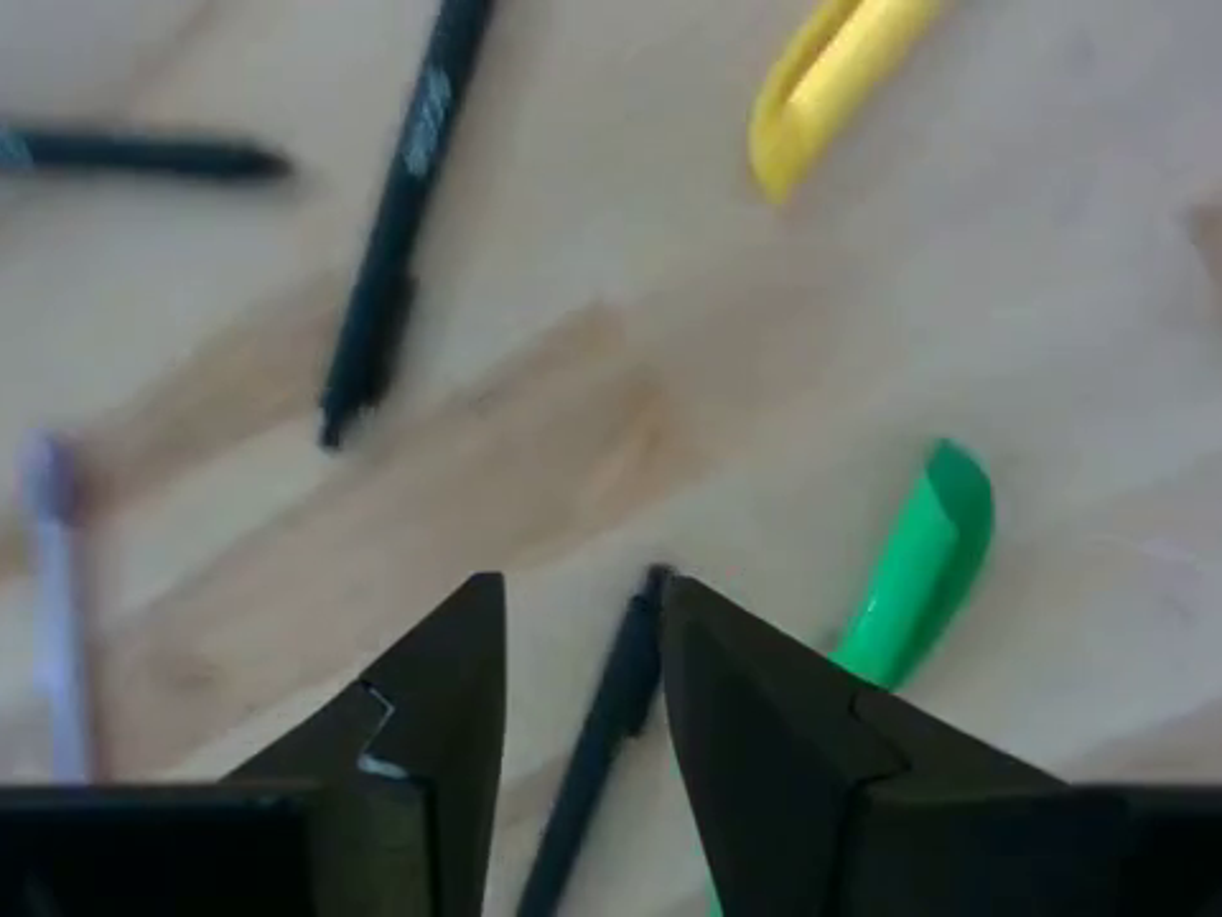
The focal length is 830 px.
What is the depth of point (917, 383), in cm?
18.3
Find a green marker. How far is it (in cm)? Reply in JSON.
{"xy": [917, 561], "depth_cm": 18.2}
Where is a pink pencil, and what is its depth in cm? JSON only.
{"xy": [62, 584], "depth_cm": 24.3}
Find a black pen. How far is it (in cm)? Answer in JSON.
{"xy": [596, 739], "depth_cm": 21.3}
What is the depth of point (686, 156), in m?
0.182
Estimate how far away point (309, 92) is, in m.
0.196
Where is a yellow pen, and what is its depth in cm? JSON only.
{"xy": [836, 72], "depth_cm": 16.5}
